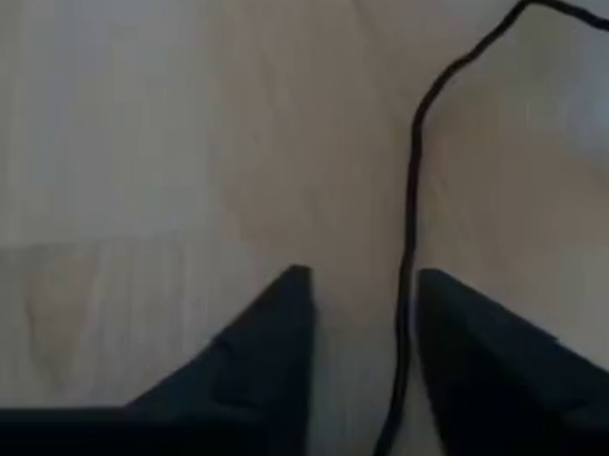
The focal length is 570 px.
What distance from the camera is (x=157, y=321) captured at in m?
0.101

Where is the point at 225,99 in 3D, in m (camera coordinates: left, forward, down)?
(0.017, 0.124, -0.028)

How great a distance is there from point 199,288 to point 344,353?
0.094 feet

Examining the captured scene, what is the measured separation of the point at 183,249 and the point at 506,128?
0.248 feet

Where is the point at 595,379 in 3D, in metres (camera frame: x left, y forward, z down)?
(-0.033, 0.065, 0.017)

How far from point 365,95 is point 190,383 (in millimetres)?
83

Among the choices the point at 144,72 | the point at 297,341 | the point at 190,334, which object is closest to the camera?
the point at 297,341

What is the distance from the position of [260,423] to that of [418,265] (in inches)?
2.44

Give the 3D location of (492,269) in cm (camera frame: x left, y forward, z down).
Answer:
(-3.7, 11.1, 0.8)

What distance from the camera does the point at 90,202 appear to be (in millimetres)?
110

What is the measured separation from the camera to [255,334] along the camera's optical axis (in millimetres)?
77

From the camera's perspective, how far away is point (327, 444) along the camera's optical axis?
3.76 inches

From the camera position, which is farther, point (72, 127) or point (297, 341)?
point (72, 127)

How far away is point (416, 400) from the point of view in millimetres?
100

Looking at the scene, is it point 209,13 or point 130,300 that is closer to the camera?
point 130,300

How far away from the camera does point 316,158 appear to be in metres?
0.119

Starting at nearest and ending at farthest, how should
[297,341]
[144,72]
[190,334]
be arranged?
1. [297,341]
2. [190,334]
3. [144,72]

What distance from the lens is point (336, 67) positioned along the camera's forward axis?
130mm

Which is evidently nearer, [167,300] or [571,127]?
[167,300]

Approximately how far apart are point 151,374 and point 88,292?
0.74 inches

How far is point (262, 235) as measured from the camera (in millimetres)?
110

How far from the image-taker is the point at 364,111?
12.5 centimetres
